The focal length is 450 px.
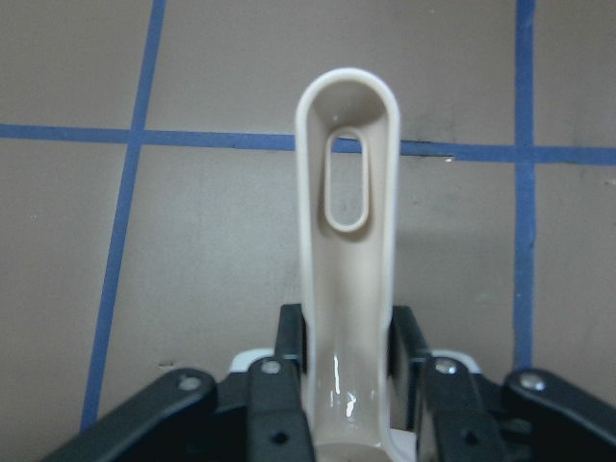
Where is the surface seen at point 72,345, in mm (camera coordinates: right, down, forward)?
(-149, 72, 276)

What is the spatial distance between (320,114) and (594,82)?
18.9 cm

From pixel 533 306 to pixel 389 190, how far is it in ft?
0.45

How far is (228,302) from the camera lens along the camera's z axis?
10.34 inches

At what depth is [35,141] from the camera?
312 millimetres

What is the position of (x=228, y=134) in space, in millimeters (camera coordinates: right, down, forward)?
(-53, -61, 284)

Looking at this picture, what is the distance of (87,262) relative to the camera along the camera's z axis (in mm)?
286

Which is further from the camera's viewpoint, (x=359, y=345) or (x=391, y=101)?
(x=359, y=345)

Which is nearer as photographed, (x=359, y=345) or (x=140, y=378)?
(x=359, y=345)

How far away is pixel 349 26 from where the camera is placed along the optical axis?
28.2cm

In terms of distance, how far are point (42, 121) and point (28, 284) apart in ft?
0.38

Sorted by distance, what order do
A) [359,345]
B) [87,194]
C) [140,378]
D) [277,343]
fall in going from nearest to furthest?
[277,343] → [359,345] → [140,378] → [87,194]

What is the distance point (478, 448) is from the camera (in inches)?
3.05

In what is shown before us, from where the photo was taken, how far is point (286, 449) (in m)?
0.08

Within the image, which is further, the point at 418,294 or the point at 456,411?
the point at 418,294

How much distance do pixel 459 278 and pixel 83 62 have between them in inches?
11.52

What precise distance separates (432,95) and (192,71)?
157 millimetres

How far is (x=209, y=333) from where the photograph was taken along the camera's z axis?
0.26 meters

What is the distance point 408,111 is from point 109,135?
0.20 metres

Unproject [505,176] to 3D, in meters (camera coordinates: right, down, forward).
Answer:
(0.108, -0.029, 0.248)

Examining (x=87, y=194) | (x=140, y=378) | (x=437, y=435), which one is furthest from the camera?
(x=87, y=194)

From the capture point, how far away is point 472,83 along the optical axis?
0.26m

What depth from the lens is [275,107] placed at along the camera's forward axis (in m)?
0.28
